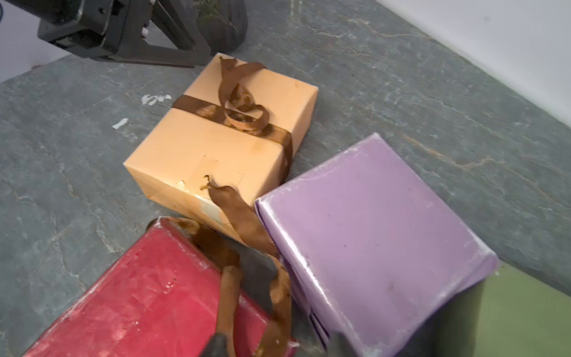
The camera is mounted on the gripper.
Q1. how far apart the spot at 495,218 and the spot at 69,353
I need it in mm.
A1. 410

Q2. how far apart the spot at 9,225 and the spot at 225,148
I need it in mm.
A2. 243

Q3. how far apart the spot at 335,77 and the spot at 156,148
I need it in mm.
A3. 278

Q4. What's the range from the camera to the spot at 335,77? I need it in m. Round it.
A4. 0.43

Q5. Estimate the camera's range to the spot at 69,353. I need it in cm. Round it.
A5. 17

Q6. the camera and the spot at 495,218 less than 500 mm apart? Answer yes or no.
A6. Yes.

